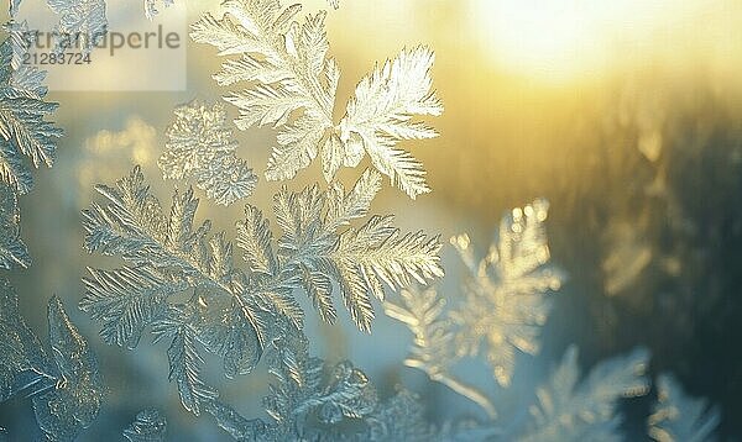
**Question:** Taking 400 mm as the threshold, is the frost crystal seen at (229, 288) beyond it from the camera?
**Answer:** no

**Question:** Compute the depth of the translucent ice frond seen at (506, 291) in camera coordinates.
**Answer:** I'd estimate 166 mm.

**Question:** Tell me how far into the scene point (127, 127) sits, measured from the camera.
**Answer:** Around 167 mm.

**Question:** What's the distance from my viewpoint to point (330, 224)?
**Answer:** It's roughly 166 mm from the lens.

